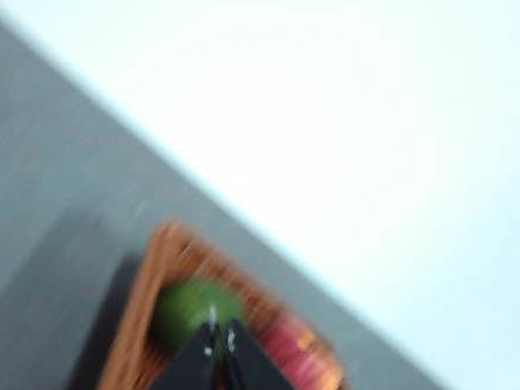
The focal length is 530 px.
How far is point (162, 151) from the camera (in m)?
0.71
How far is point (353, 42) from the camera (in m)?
0.68
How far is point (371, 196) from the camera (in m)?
0.76
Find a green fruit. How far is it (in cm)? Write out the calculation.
Position in the image: (185, 303)
Edge pixels: (153, 328), (230, 292)
Apparent size = sqrt((230 - 153)^2 + (328 - 292)^2) = 85 px
Real size: about 5.8 cm
Depth = focal length * real size / apparent size = 530 * 5.8 / 85 = 36.2 cm
